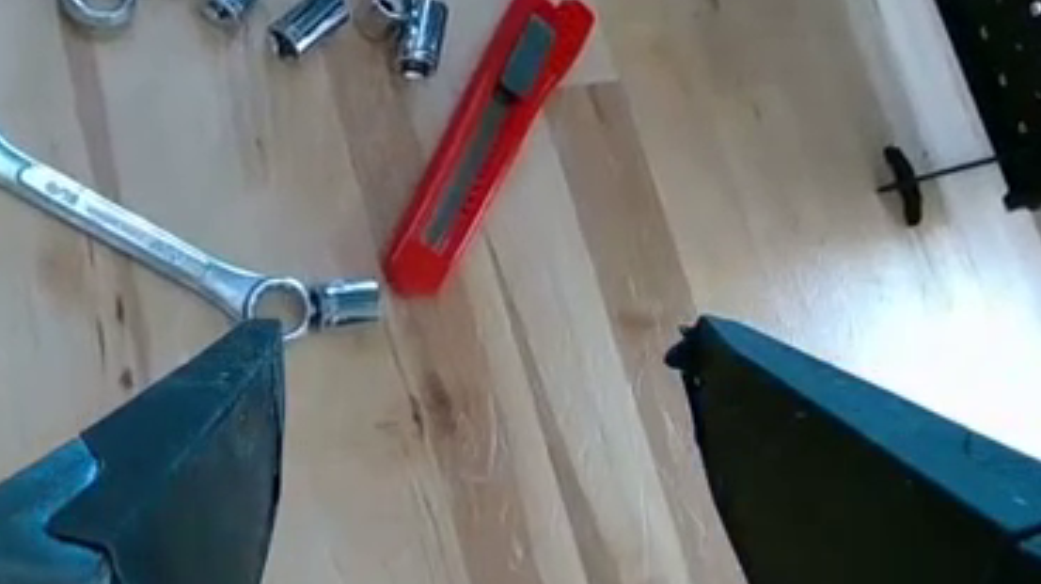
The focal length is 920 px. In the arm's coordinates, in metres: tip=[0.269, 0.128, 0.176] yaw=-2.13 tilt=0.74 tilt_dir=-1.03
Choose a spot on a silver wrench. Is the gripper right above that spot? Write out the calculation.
Silver wrench: at (100, 213)
Spot straight below the gripper: (206, 422)
Offset right in the image ~ -0.037 m
Offset up in the image ~ 0.062 m
Image right, in the arm's axes = (cos(yaw), sin(yaw)) = (cos(-2.13), sin(-2.13)) = (-0.531, -0.848)
Image up, in the arm's axes = (-sin(yaw), cos(yaw)) = (0.848, -0.531)
Move = offset right * image right + offset up * image up = -0.037 * (-0.531, -0.848) + 0.062 * (0.848, -0.531) = (0.072, -0.002) m
Target = tip + move = (0.269, 0.128) + (0.072, -0.002) = (0.341, 0.126) m
Distance to move = sqrt(0.072**2 + (-0.002)**2) = 0.072 m
Lined up (within 0.02 m)? 0.072 >= 0.02, so no
